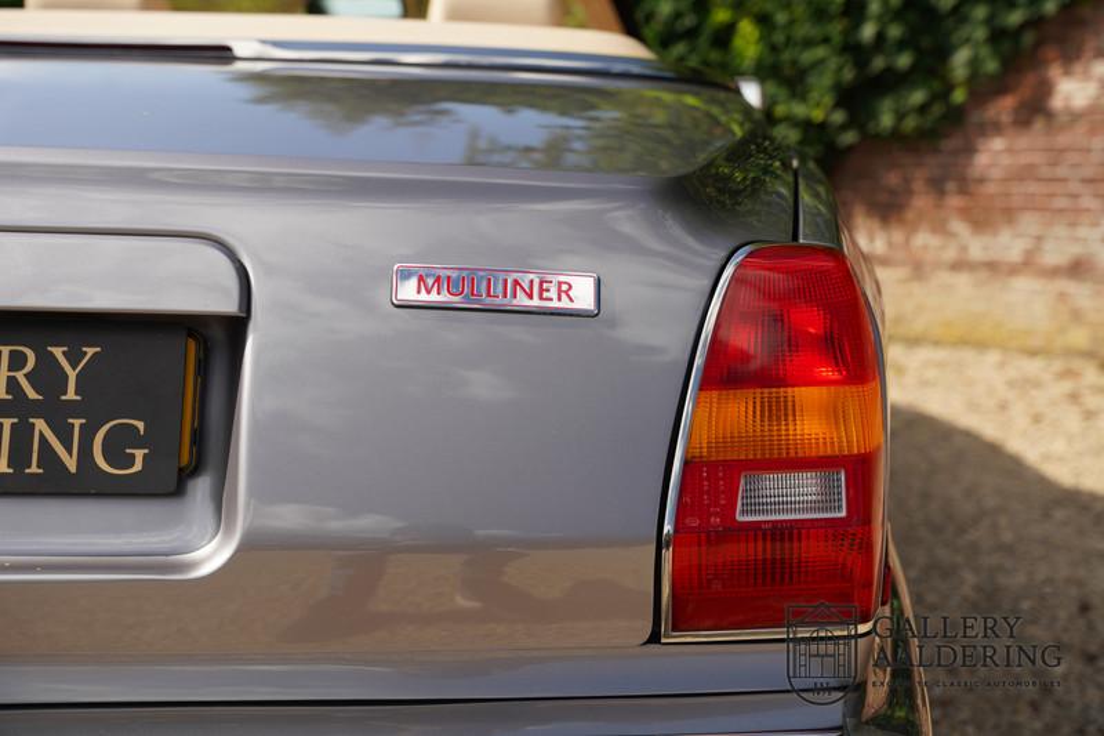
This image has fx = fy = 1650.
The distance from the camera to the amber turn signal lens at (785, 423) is 110.7 cm.
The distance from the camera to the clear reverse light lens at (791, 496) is 110.6 cm.
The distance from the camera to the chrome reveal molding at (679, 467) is 109.1 cm.
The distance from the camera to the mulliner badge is 108.3 cm.
